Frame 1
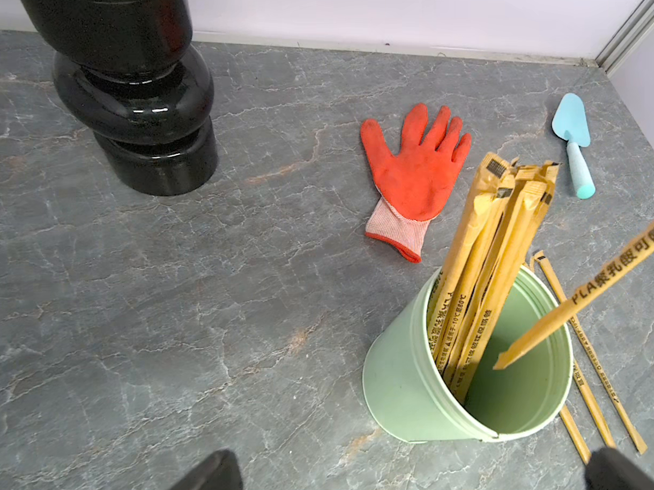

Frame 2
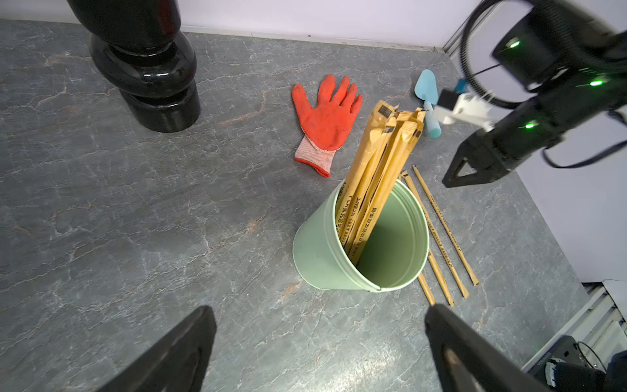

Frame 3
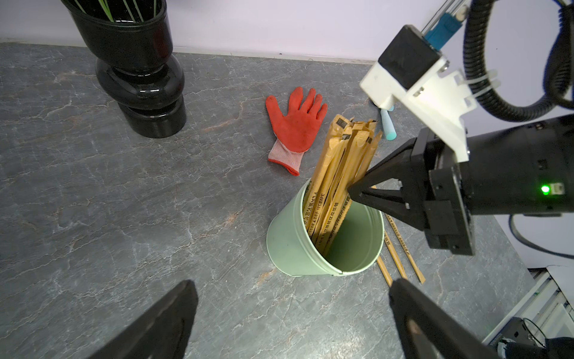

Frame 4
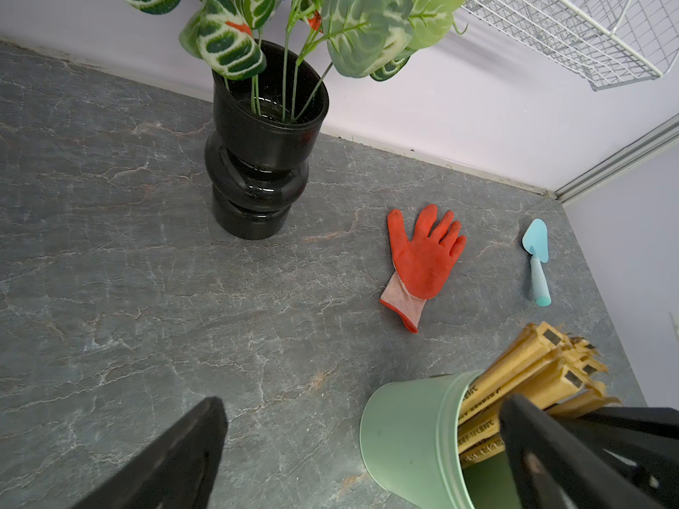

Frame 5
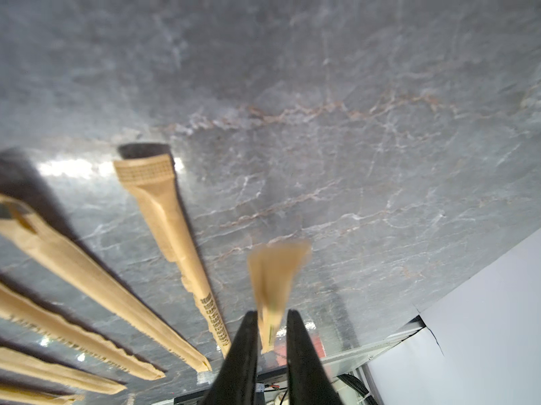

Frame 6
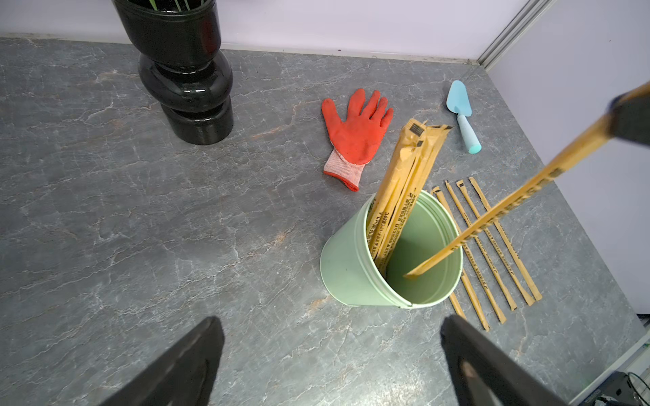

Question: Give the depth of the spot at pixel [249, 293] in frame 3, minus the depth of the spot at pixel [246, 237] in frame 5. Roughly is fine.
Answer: 0.20 metres

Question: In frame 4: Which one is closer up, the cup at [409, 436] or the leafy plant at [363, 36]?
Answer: The leafy plant

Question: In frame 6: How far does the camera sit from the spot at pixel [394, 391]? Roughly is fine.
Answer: 0.30 metres

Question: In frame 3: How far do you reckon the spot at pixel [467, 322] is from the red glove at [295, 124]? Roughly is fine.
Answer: 0.51 metres

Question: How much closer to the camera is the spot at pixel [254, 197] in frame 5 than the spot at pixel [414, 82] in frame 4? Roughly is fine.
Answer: 0.37 metres

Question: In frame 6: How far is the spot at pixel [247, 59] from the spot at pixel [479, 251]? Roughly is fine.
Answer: 0.56 metres

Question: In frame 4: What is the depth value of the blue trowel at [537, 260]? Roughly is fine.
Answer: 0.55 metres

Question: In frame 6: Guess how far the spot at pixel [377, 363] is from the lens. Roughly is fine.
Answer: 0.31 metres

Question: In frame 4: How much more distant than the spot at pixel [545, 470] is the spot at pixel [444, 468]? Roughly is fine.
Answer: 0.12 metres

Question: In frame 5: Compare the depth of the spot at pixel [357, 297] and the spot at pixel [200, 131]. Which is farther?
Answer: The spot at pixel [357, 297]

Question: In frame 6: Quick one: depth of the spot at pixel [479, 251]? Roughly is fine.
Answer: 0.42 metres

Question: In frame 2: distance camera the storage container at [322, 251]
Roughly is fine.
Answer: 0.21 metres

